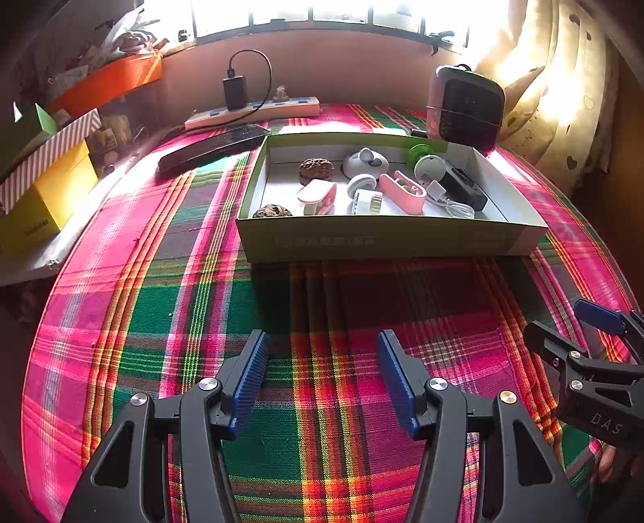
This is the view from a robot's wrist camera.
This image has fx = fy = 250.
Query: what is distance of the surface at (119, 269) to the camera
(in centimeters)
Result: 15.7 centimeters
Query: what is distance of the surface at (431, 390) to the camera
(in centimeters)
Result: 7.0 centimeters
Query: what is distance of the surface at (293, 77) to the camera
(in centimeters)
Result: 43.7 centimeters
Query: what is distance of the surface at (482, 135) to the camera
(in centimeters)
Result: 25.9 centimeters
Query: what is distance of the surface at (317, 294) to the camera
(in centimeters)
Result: 14.5 centimeters
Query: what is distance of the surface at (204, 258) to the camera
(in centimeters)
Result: 16.3 centimeters
